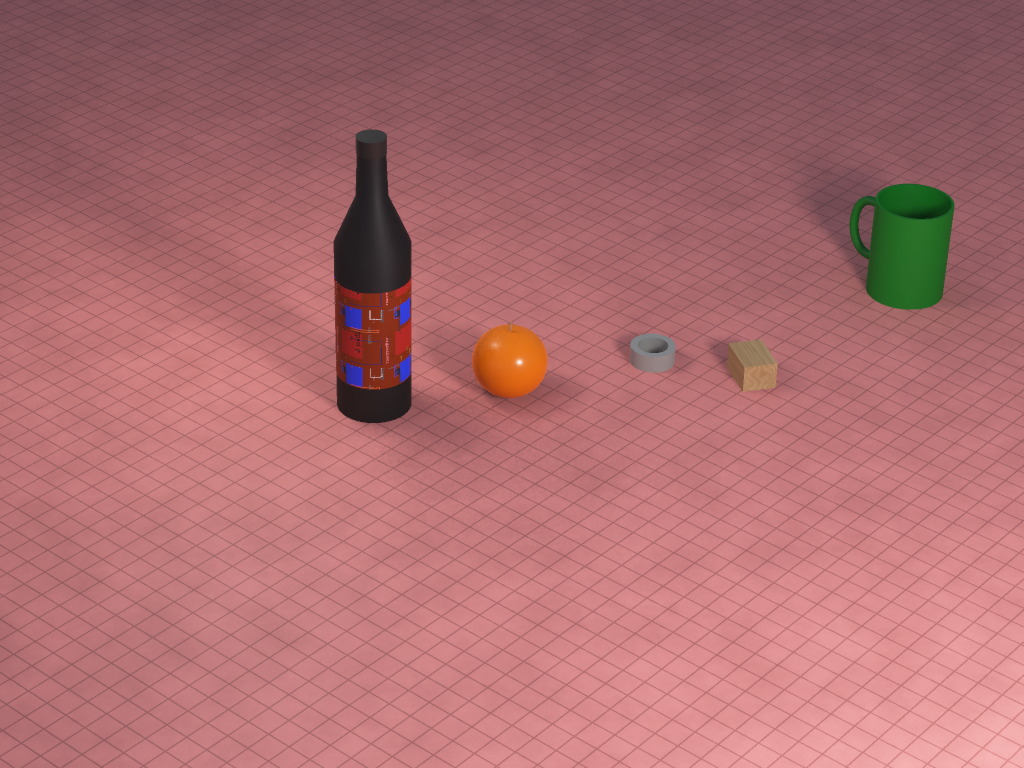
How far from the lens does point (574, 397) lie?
2.498 m

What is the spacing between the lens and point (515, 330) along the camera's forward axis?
2.470 m

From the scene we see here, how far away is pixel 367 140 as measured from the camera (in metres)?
2.314

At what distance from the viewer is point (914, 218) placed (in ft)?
8.842

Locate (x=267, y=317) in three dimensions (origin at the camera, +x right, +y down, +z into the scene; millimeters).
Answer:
(-263, -71, 2622)

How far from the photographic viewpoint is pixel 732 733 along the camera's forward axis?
2054mm

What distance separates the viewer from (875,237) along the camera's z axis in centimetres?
265.0

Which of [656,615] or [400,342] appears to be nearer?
[656,615]

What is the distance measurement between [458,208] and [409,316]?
45.0cm

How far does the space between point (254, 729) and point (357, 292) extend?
0.504 meters

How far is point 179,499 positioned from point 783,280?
763mm

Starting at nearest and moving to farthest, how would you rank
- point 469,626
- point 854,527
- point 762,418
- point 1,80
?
point 469,626 → point 854,527 → point 762,418 → point 1,80

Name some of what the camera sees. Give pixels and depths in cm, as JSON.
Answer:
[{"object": "bottle", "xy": [373, 295], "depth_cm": 237.1}, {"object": "block", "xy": [752, 365], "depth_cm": 250.2}]

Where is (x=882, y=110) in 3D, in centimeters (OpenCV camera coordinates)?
(46.9, -34.6, 308.9)

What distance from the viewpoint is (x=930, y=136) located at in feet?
9.936

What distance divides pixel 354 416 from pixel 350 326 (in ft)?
0.343

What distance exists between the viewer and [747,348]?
2530 mm

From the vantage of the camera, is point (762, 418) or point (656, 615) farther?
point (762, 418)
